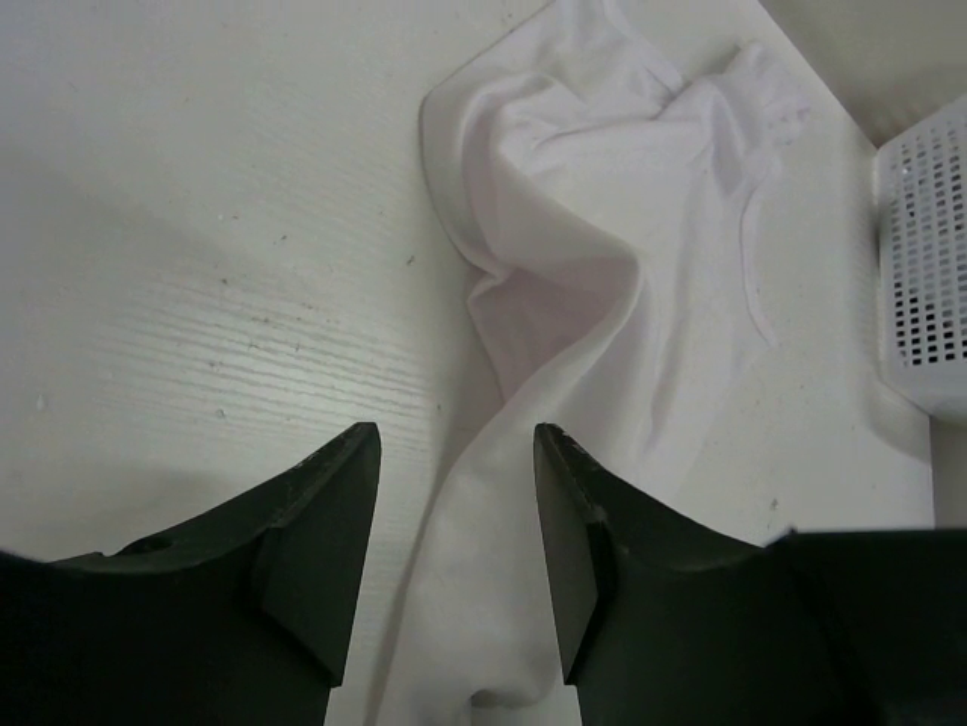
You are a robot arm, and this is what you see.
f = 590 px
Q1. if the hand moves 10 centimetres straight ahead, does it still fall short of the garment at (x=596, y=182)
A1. Yes

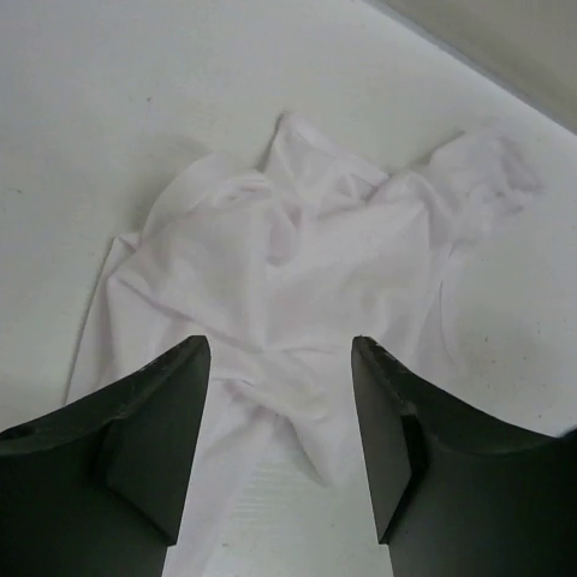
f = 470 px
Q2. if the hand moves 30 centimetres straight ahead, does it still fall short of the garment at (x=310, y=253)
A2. No

